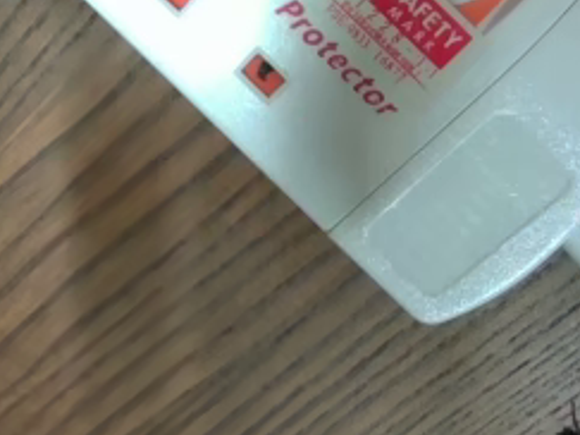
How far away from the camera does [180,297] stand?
0.181 meters

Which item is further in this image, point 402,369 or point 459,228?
point 402,369

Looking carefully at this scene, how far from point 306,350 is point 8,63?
94 mm

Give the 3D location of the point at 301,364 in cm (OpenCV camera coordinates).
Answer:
(0.2, 3.5, 18.5)

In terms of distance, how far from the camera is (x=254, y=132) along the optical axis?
141 mm

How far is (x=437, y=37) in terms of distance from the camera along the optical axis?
0.135 m

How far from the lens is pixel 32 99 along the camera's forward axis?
16.7 cm

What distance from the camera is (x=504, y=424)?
18.8 cm

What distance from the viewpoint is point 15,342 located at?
0.186 m

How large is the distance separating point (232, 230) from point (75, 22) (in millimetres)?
57

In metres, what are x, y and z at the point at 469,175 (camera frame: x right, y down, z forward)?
(0.031, -0.007, 0.142)

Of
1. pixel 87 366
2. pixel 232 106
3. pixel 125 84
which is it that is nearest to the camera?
pixel 232 106

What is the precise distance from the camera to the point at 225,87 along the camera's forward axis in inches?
5.48

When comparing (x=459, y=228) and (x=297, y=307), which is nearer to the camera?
(x=459, y=228)

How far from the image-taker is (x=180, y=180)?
6.77 inches

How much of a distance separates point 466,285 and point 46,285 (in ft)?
0.316

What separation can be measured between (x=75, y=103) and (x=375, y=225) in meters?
0.072

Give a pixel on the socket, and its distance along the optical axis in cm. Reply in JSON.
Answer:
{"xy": [385, 41], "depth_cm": 13.5}
